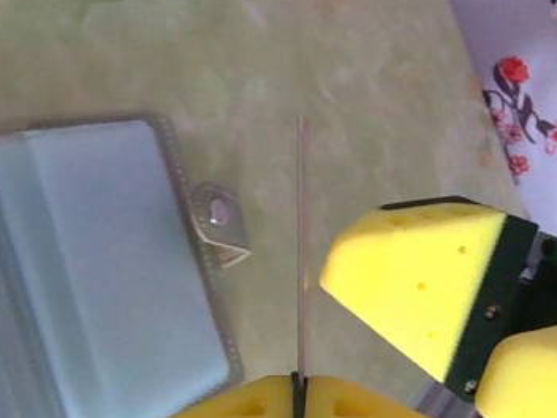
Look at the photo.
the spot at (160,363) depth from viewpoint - 8 in.
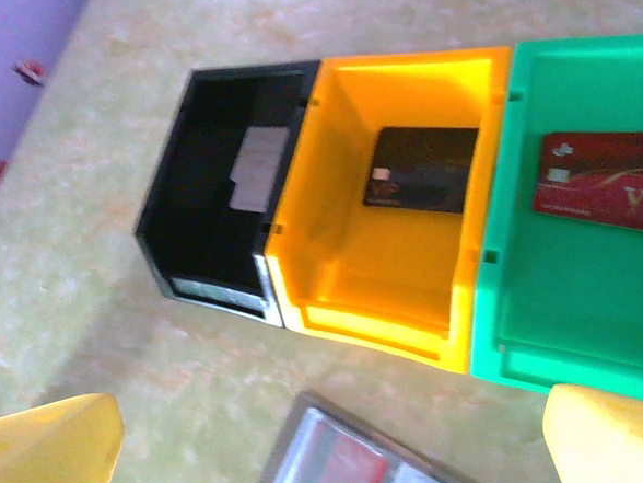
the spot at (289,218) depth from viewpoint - 10 in.
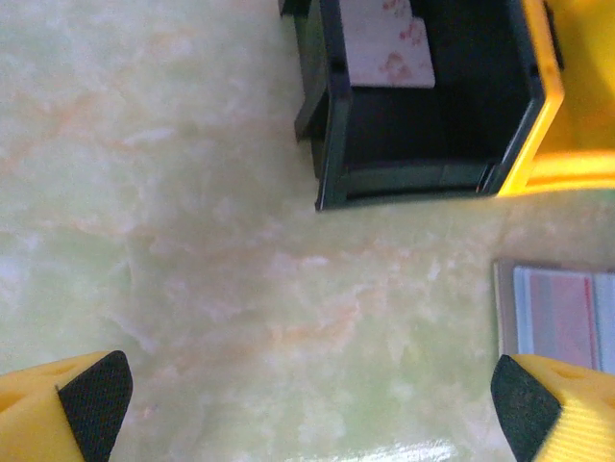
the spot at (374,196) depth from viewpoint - 8 in.
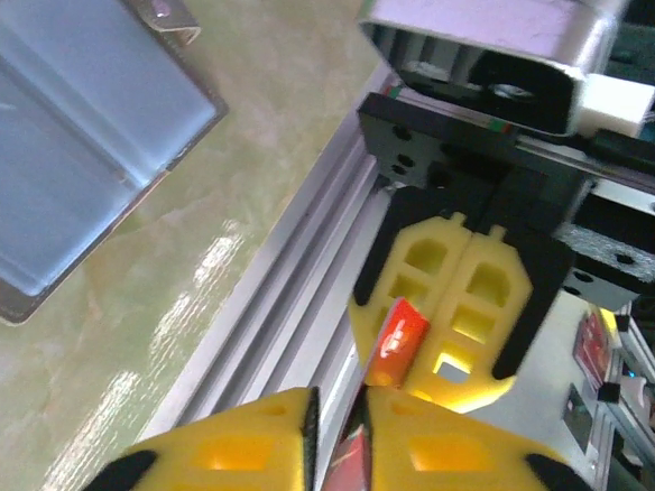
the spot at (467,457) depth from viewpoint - 3 in.
